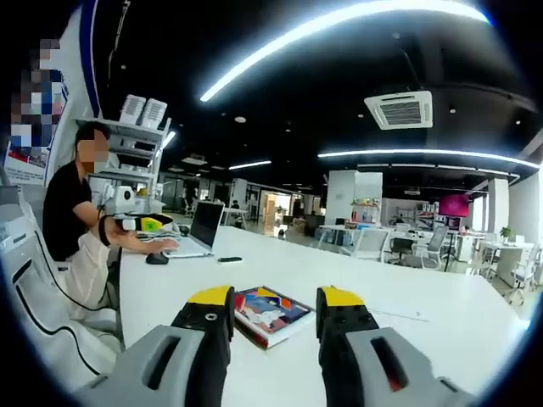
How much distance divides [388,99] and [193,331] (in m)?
2.485

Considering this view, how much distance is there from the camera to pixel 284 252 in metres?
1.097

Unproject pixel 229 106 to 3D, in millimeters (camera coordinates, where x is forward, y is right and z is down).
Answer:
(2752, -798, -1742)

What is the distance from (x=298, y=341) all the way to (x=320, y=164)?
18.181 feet

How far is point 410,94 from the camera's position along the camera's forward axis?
4.303 feet

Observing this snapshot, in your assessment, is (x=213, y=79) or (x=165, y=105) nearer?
(x=165, y=105)

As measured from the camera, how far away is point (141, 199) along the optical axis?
181.7 centimetres

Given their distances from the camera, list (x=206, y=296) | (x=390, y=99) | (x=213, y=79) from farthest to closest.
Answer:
(x=213, y=79), (x=390, y=99), (x=206, y=296)

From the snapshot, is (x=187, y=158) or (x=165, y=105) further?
(x=187, y=158)

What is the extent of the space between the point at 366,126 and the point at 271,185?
366.3cm

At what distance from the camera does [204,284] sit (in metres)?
0.510

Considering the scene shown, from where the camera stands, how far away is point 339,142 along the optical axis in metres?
3.595

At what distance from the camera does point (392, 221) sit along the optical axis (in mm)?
4636

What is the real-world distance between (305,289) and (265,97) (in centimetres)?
274.1

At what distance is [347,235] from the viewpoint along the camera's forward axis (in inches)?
177.21

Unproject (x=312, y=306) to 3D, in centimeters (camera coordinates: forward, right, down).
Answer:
(45.1, 11.0, 29.5)

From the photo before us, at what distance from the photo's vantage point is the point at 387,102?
5.369ft

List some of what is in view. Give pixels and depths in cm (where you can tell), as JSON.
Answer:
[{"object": "black shirt", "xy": [72, 216]}, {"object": "white table", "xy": [355, 280], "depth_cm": 66.4}, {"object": "colourful printed cover", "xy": [270, 314], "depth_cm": 36.8}]
